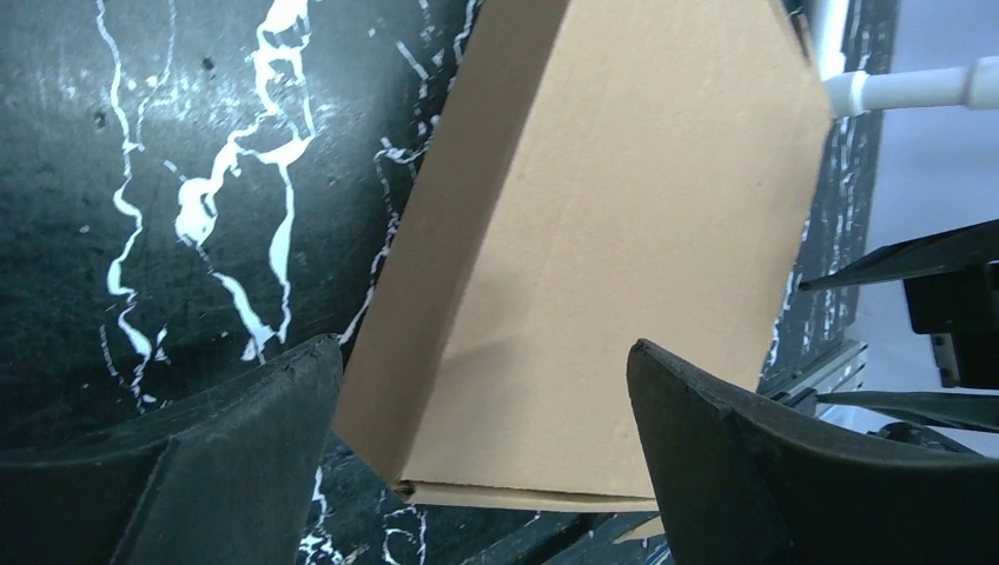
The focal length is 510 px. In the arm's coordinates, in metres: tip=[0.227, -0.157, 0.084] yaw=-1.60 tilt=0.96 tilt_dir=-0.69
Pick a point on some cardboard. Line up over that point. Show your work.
Cardboard: pixel (612, 197)
Spot straight below the gripper: (461, 340)
Error right in the image ≈ 0.070 m
Error up in the image ≈ 0.044 m
Image right, in the arm's axes = (cos(yaw), sin(yaw)) = (cos(-1.60), sin(-1.60)) = (-0.029, -1.000)
Image up, in the arm's axes = (-sin(yaw), cos(yaw)) = (1.000, -0.029)
Move = error right × image right + error up × image up = 0.070 × (-0.029, -1.000) + 0.044 × (1.000, -0.029) = (0.042, -0.071) m
New position = tip + move = (0.227, -0.157) + (0.042, -0.071) = (0.269, -0.228) m
Length of the move = √(0.042² + (-0.071)²) = 0.082 m
Lined up before moving (within 0.02 m)? 0.082 ≥ 0.02, so no
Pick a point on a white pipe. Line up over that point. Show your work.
White pipe: pixel (963, 85)
Spot straight below the gripper: (461, 340)
Error right in the image ≈ 0.381 m
Error up in the image ≈ 0.120 m
Image right, in the arm's axes = (cos(yaw), sin(yaw)) = (cos(-1.60), sin(-1.60)) = (-0.029, -1.000)
Image up, in the arm's axes = (-sin(yaw), cos(yaw)) = (1.000, -0.029)
Move = error right × image right + error up × image up = 0.381 × (-0.029, -1.000) + 0.120 × (1.000, -0.029) = (0.109, -0.384) m
New position = tip + move = (0.227, -0.157) + (0.109, -0.384) = (0.336, -0.541) m
Length of the move = √(0.109² + (-0.384)²) = 0.399 m
Lined up before moving (within 0.02 m)? 0.399 ≥ 0.02, so no
